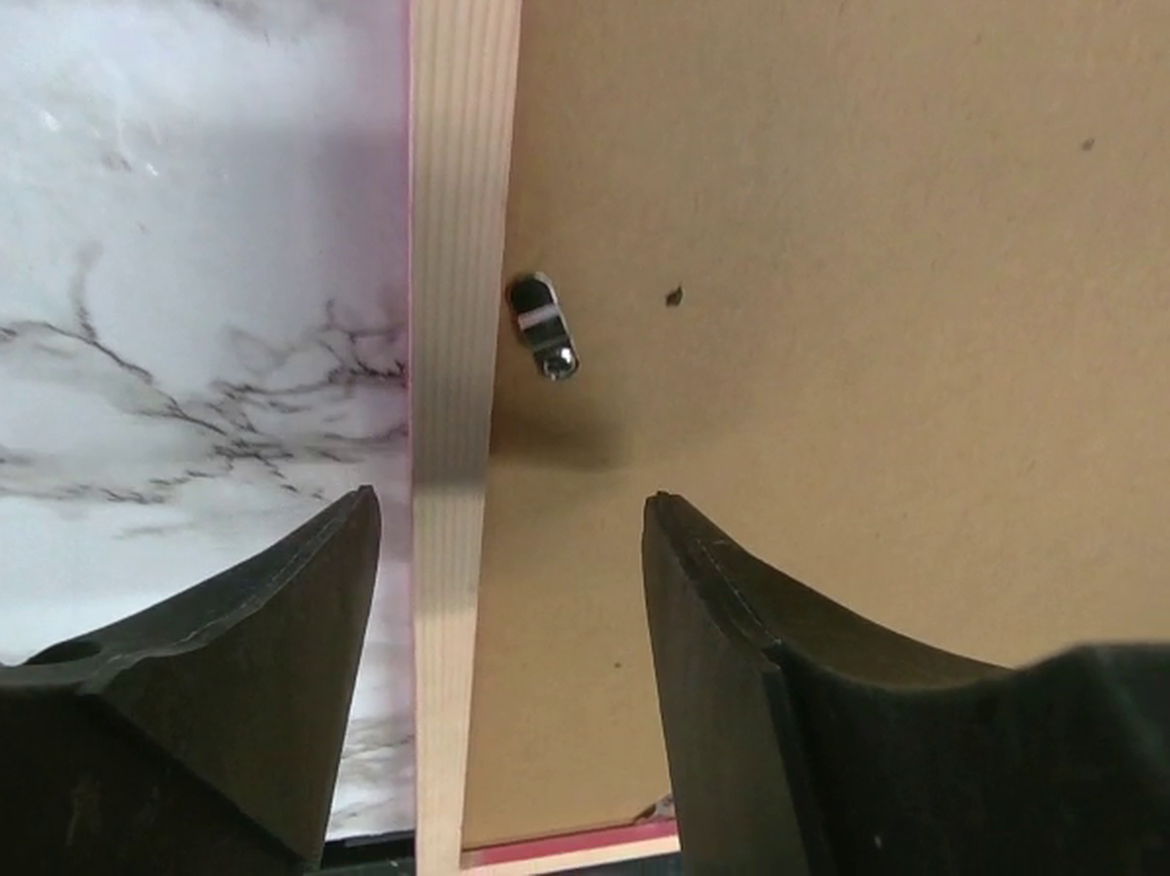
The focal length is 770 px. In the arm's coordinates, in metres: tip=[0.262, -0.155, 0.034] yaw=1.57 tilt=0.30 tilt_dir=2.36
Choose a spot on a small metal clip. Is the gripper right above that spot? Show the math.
Small metal clip: at (540, 327)
Spot straight below the gripper: (502, 459)
Offset right in the picture ≈ 0.009 m
Offset up in the picture ≈ 0.032 m
Picture right, in the arm's axes = (cos(yaw), sin(yaw)) = (cos(1.57), sin(1.57)) = (0.001, 1.000)
Picture up, in the arm's axes = (-sin(yaw), cos(yaw)) = (-1.000, 0.001)
Move = offset right * picture right + offset up * picture up = 0.009 * (0.001, 1.000) + 0.032 * (-1.000, 0.001) = (-0.032, 0.009) m
Target = tip + move = (0.262, -0.155) + (-0.032, 0.009) = (0.230, -0.146) m
Length of the move = sqrt((-0.032)^2 + 0.009^2) = 0.033 m
Lined up (within 0.02 m)? 0.033 >= 0.02, so no
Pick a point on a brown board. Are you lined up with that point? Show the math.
Brown board: at (885, 153)
Spot straight below the gripper: (502, 459)
Offset right in the picture ≈ 0.072 m
Offset up in the picture ≈ 0.059 m
Picture right, in the arm's axes = (cos(yaw), sin(yaw)) = (cos(1.57), sin(1.57)) = (0.001, 1.000)
Picture up, in the arm's axes = (-sin(yaw), cos(yaw)) = (-1.000, 0.001)
Move = offset right * picture right + offset up * picture up = 0.072 * (0.001, 1.000) + 0.059 * (-1.000, 0.001) = (-0.059, 0.072) m
Target = tip + move = (0.262, -0.155) + (-0.059, 0.072) = (0.203, -0.083) m
Length of the move = sqrt((-0.059)^2 + 0.072^2) = 0.093 m
Lined up (within 0.02 m)? 0.093 >= 0.02, so no
